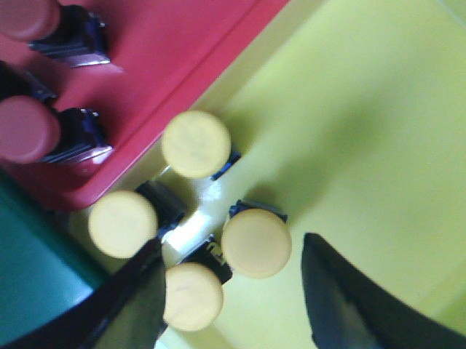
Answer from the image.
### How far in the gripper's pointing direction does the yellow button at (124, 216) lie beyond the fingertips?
Approximately 7.8 cm.

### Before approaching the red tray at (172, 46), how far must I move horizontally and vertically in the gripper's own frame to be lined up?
The gripper should go 4.9 cm to the left and 6.0 cm up.

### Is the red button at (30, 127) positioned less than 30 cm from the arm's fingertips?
Yes

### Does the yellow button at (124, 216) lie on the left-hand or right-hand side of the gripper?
Left, that's it.

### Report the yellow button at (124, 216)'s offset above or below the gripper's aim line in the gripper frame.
The gripper should go 2.5 cm down.

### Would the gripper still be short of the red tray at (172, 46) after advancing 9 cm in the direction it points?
Yes

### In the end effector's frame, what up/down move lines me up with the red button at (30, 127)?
The gripper should go 2.1 cm up.

